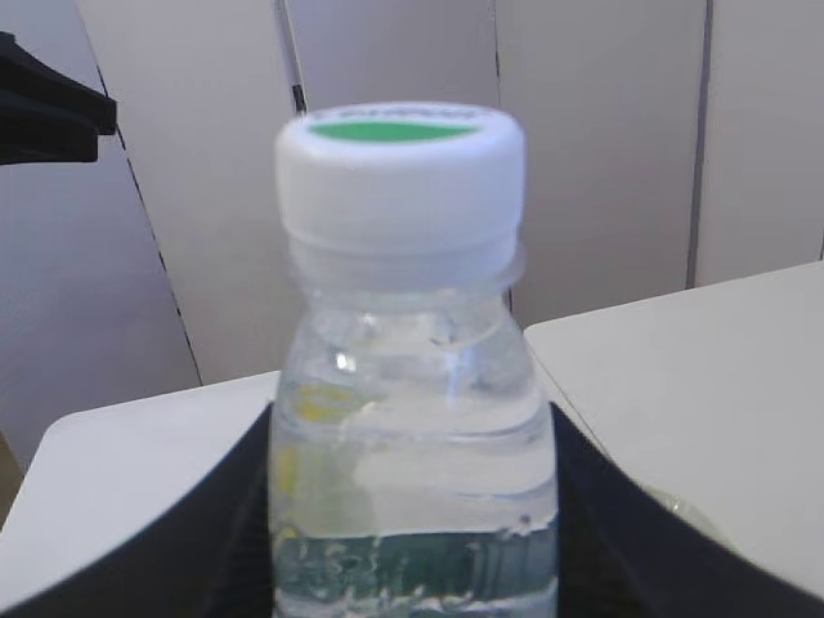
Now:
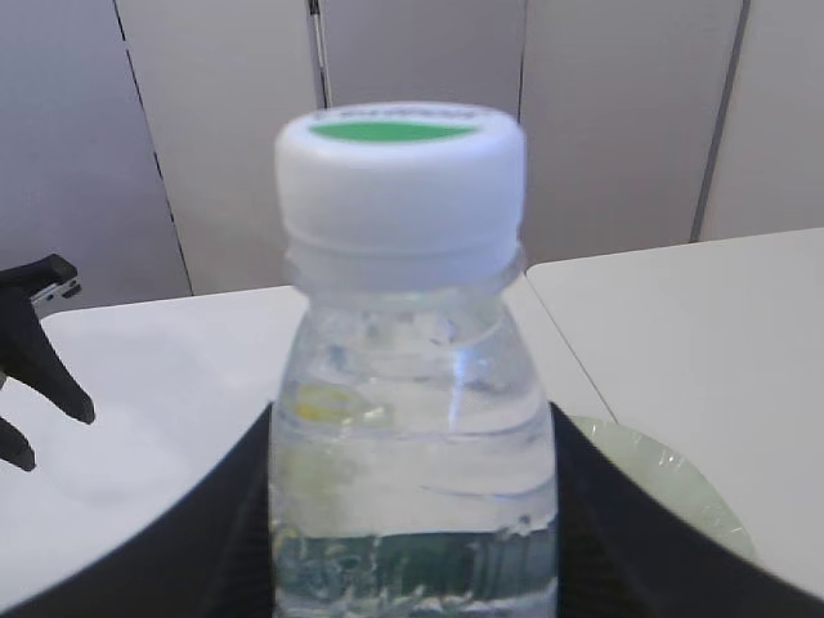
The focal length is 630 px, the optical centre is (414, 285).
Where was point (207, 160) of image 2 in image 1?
[209, 252]
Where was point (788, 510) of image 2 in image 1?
[799, 549]
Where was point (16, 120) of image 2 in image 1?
[24, 232]
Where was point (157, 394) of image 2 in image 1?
[169, 487]
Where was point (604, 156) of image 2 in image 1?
[589, 214]
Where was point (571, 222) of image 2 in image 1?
[565, 279]
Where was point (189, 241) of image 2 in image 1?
[195, 331]
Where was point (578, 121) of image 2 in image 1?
[560, 184]
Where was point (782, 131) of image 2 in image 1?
[756, 176]
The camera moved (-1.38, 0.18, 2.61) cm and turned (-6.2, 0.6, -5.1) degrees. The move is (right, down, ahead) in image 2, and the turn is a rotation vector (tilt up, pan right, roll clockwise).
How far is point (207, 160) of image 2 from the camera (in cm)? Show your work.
Same point in image 1: (209, 252)
Lens distortion: small
Without the rotation = (209, 252) rotated by (6.2, -0.6, 5.1) degrees = (206, 164)
Shift in y = 164 - 160 = 4 px, too small to triangulate
Estimated depth ≈ 119.7 cm
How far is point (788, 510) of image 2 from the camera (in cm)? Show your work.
Same point in image 1: (799, 549)
Lens distortion: small
Without the rotation = (799, 549) rotated by (6.2, -0.6, 5.1) degrees = (754, 502)
Shift in x = 754 - 788 = -34 px
Pixels from centre = 754 - 414 = 340 px
Depth = (focal length * move right - pixels from centre * move ahead) / shift = (630 * (-1.38) - 340 * 2.61) / (-34) = (-869.4 - 887.4) / (-34) = -1756.8 / (-34) = 51.7 cm
